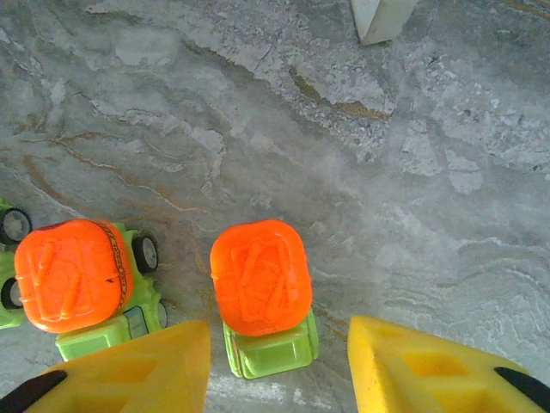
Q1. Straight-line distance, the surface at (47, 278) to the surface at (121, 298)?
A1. 19 mm

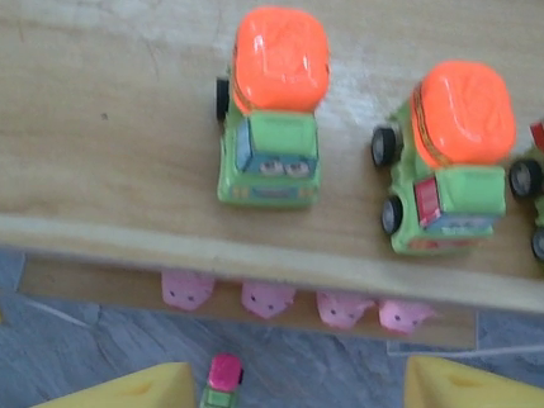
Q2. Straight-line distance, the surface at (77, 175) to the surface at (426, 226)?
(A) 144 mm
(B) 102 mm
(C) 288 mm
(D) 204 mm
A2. B

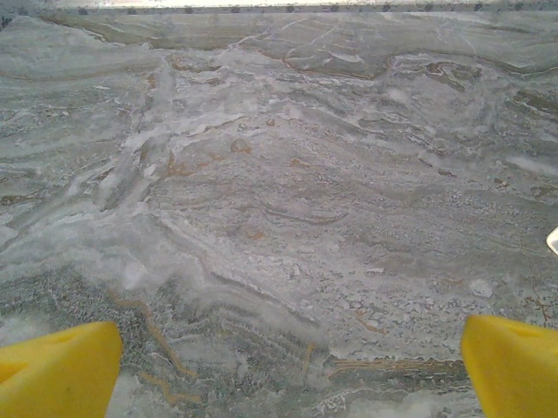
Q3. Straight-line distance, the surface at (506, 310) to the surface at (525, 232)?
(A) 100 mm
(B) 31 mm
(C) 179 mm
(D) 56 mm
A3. D

